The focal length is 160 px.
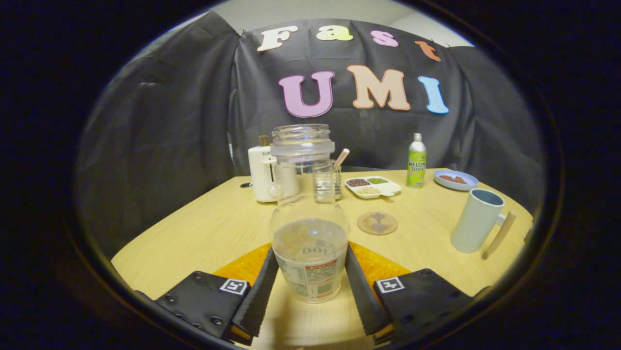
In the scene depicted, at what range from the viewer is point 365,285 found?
7.1 cm

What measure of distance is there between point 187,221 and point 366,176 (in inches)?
24.90

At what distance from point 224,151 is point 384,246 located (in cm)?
78.0

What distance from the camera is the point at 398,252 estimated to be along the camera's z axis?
19.8 cm

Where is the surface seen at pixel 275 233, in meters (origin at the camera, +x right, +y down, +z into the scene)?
(-0.028, 0.041, 0.103)

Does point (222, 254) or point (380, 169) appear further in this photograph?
point (380, 169)

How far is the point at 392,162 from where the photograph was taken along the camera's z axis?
2.582ft

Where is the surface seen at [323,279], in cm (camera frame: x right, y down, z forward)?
(0.7, 9.0, 10.4)

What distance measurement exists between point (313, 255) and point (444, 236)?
0.887 ft

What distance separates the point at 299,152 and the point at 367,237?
0.721ft

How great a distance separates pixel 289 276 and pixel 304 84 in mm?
891

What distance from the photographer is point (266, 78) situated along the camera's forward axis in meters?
0.68

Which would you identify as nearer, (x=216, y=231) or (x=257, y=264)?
(x=257, y=264)

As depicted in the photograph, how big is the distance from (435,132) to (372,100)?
43.7 cm

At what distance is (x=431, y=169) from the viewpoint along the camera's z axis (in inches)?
25.82

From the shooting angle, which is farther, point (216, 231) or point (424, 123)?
point (424, 123)

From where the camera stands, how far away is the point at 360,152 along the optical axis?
0.79 meters

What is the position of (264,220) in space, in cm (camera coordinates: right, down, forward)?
(-11.1, 9.7, 32.5)

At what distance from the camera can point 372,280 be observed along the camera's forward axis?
77 millimetres

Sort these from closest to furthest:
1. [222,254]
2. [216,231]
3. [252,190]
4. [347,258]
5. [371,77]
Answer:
[347,258]
[222,254]
[216,231]
[252,190]
[371,77]

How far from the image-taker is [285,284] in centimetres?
15.9

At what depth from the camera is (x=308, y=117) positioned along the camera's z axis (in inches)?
29.63

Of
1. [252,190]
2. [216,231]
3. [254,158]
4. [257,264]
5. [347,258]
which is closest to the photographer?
[257,264]
